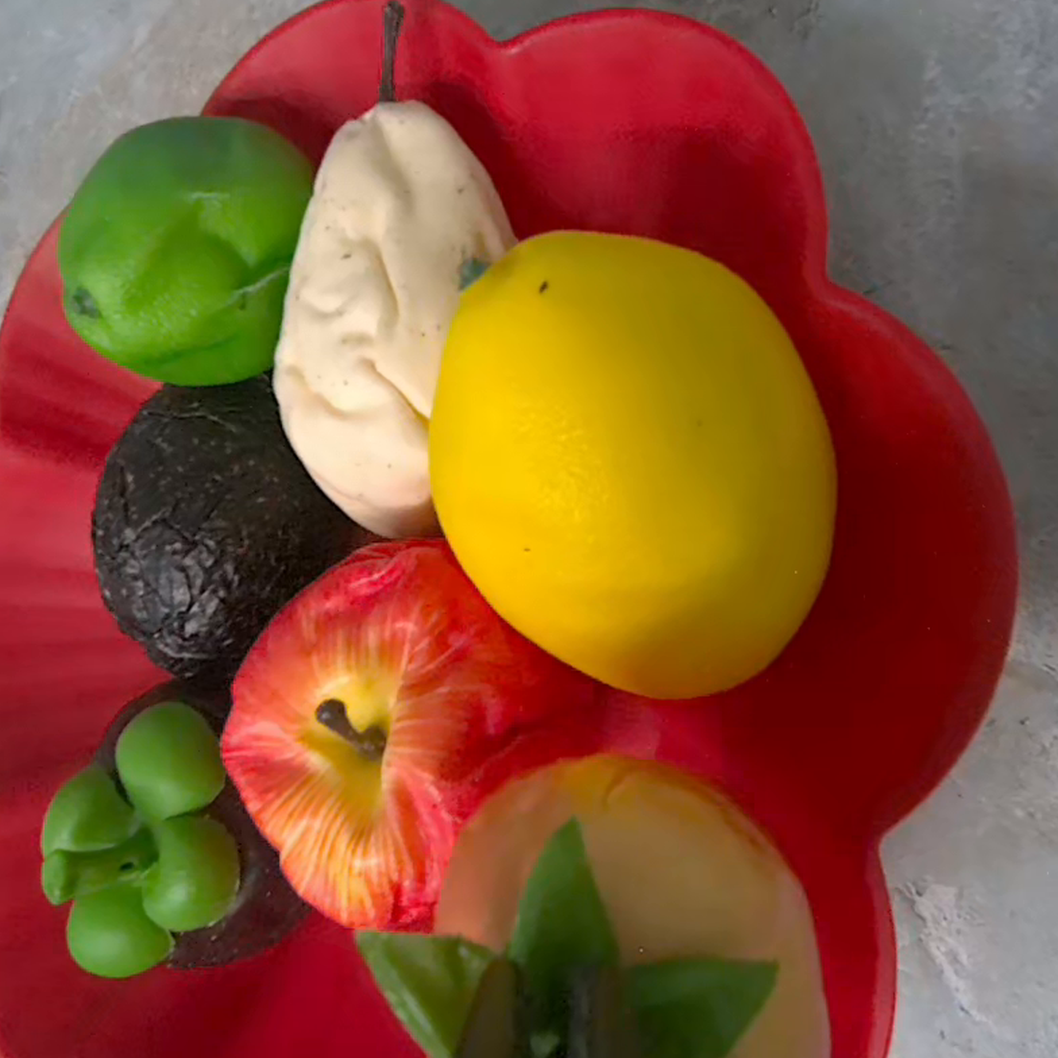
Could you tell me the width of the yellow lemon at (636, 481) (cm)?
6.9

Please tell me whether the yellow lemon at (636, 481) or the red apple is farther from the camera.
red apple

